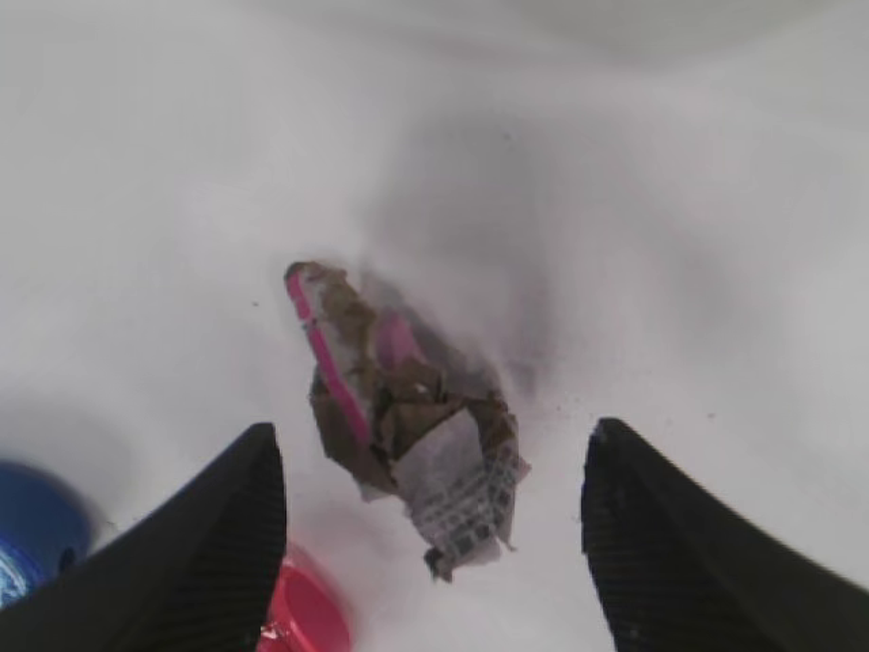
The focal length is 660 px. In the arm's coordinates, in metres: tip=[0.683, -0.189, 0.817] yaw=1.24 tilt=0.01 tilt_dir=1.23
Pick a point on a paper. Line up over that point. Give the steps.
Paper: at (408, 423)
Where the gripper would land: (430, 440)
Gap right in the picture ≈ -0.004 m
Gap up in the picture ≈ 0.004 m
Picture right, in the arm's axes = (cos(yaw), sin(yaw)) = (cos(1.24), sin(1.24)) = (0.325, 0.946)
Picture up, in the arm's axes = (-sin(yaw), cos(yaw)) = (-0.946, 0.325)
Move = gap right * picture right + gap up * picture up = -0.004 * (0.325, 0.946) + 0.004 * (-0.946, 0.325) = (-0.005, -0.002) m
Goal = tip + move = (0.683, -0.189) + (-0.005, -0.002) = (0.678, -0.191) m
Distance to move = sqrt((-0.005)^2 + (-0.002)^2) = 0.005 m
Lined up to begin with (within 0.02 m)? 0.005 < 0.02, so yes
